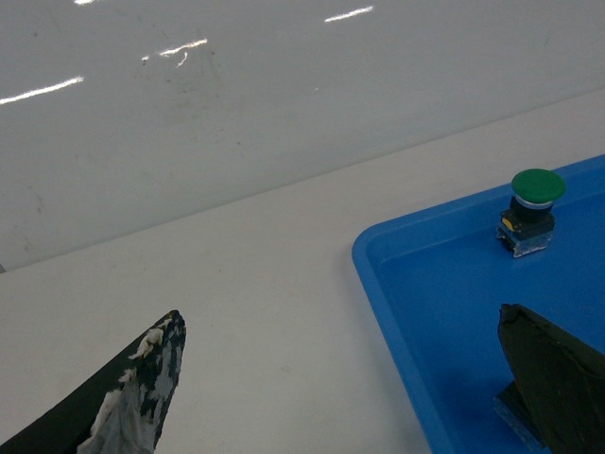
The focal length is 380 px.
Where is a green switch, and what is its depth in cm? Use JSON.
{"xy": [537, 186], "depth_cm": 30.5}
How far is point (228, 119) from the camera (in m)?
0.471
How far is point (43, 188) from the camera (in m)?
0.469
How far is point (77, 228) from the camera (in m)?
0.499
